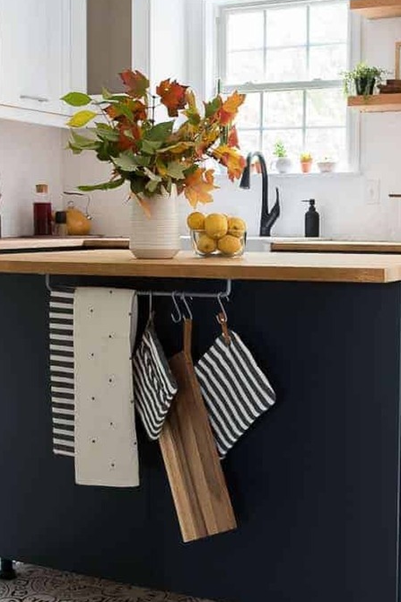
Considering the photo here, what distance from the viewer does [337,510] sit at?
221 cm

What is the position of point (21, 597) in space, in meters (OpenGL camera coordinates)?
(-0.51, -0.84, -2.66)

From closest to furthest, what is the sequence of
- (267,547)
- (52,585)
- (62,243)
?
(267,547) < (52,585) < (62,243)

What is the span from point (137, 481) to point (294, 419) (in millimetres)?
455

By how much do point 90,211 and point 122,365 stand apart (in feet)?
10.9

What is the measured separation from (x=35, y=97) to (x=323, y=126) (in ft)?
5.01

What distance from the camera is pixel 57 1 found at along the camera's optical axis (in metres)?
5.11

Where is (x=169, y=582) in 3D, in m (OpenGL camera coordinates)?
(-0.08, -0.74, -2.46)

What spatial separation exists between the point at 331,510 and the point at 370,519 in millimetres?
97

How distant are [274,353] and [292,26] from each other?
11.1ft

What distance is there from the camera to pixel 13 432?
2.69 meters

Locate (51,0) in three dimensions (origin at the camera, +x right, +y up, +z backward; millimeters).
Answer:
(-777, 1572, -5064)

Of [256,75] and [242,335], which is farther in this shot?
[256,75]

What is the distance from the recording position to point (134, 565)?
2.52 metres

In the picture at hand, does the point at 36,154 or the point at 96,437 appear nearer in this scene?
the point at 96,437

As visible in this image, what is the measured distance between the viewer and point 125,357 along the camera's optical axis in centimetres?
239

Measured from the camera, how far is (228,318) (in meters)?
2.33

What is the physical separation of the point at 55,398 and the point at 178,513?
46 centimetres

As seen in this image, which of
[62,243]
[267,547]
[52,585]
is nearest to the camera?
[267,547]

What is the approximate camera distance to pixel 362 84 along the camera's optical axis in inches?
184

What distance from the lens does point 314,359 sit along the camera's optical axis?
2.22 metres

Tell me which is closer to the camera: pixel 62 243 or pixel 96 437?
pixel 96 437

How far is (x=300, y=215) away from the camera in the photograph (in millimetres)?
5063
